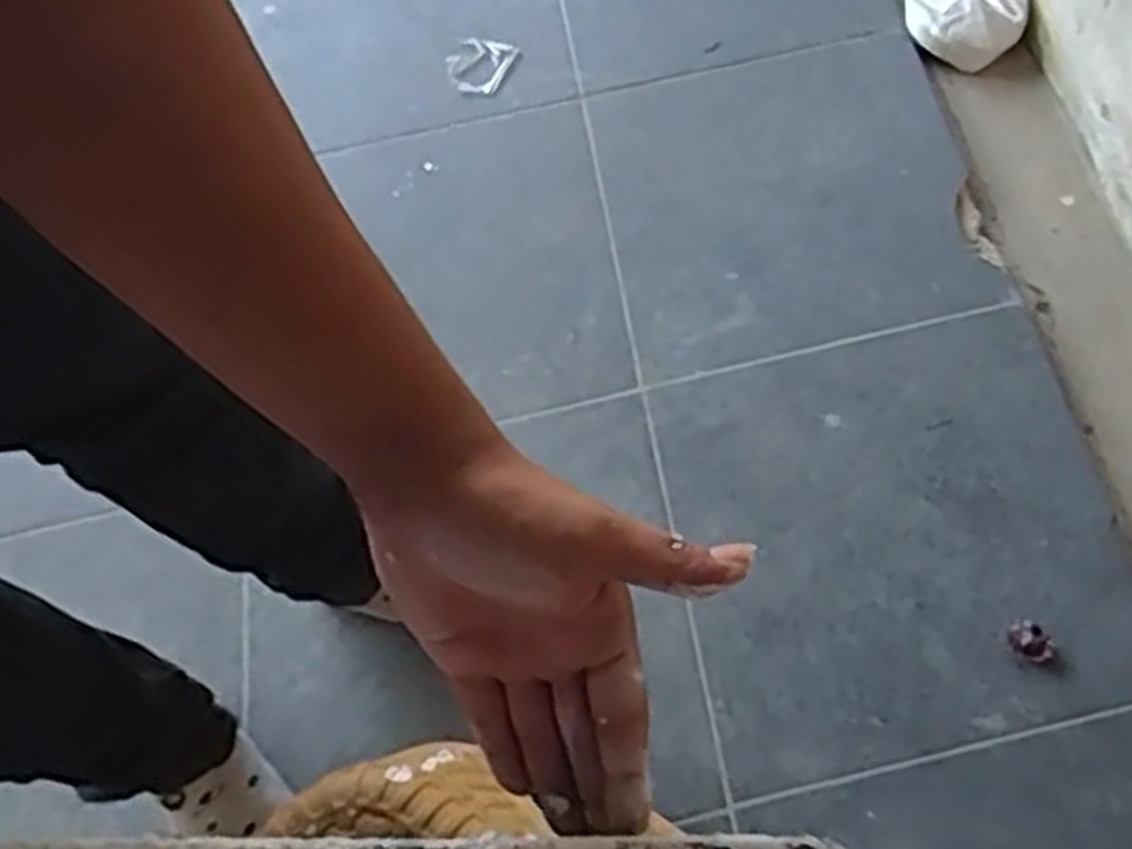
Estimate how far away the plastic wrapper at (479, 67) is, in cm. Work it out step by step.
Edge pixels: (446, 58), (520, 58)
True span ≈ 9.0 cm
Apparent span = 520 − 446 = 74 px
Focal length ≈ 1080 px
Depth = focal length × true span ÷ apparent span = 1080 × 9.0 ÷ 74 = 131.4 cm
